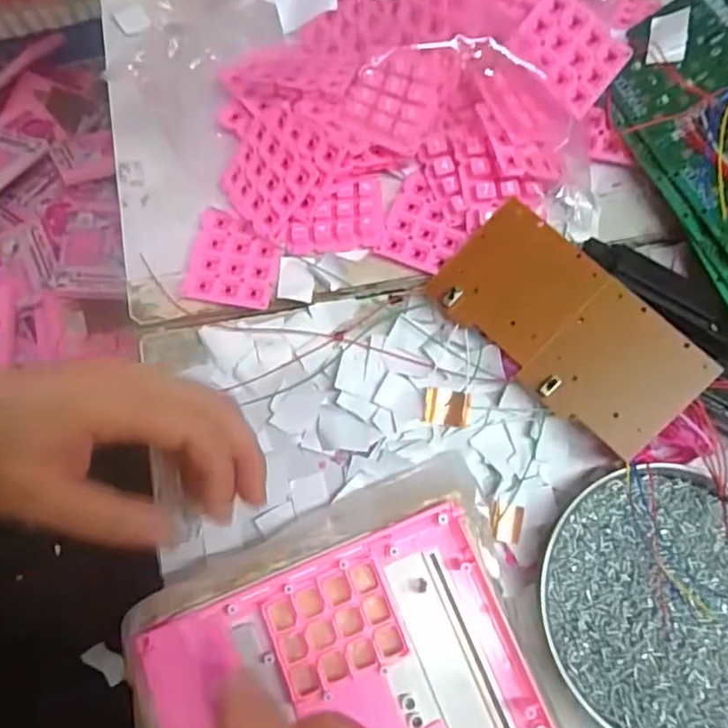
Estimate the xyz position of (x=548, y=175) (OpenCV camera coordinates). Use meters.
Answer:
(0.108, -0.110, 0.354)

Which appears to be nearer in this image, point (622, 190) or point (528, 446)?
point (528, 446)

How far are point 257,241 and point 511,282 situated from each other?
0.491 feet

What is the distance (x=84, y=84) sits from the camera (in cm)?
110.6

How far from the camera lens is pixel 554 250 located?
13.25 inches

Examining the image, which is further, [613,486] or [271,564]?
[613,486]

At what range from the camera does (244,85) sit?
15.18 inches

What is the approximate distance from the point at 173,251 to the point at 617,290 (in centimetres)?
25.3

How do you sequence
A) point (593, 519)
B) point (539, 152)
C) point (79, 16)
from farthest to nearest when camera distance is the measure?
point (79, 16), point (539, 152), point (593, 519)

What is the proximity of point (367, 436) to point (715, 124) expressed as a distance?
0.872 feet

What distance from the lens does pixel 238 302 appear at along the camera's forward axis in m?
0.35

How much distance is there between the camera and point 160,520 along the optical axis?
0.25 meters

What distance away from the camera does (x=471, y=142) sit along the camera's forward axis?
1.158 ft

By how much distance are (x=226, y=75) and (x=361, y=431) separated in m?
0.24

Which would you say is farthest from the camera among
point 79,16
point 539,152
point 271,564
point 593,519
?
point 79,16

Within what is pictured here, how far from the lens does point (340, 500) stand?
326 millimetres

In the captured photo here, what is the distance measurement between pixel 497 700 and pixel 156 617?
0.547 feet

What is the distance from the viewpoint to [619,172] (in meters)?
0.38

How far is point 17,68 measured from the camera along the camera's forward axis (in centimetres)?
110.2

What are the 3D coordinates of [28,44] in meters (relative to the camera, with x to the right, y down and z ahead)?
(-0.629, -0.599, 1.140)

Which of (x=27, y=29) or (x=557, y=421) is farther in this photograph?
(x=27, y=29)

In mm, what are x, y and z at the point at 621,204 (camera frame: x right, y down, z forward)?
(163, -101, 382)

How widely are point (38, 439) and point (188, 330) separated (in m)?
0.14
